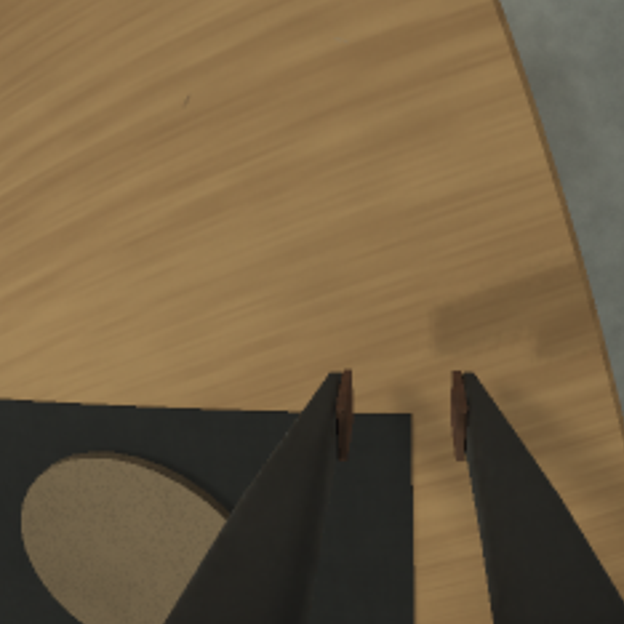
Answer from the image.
For this image, is the camera closer to the surface at (228, 140) or not, when compared with the coaster seen at (118, 540)? Answer yes or no. -> yes
How far is the surface at (454, 473) from where the picture was taken in centimeters? Leave out the unit. -> 19.6
Is the surface at (494, 70) farther from the camera than the surface at (374, 598), or is it the other way around? -> surface at (374, 598)
Estimate the distance from the camera to the surface at (126, 222). (Unit: centimeters) Leave out the unit. -> 18.8
How far from the camera would you say the surface at (380, 492) is in centimeters? Leave out the unit. -> 20.2
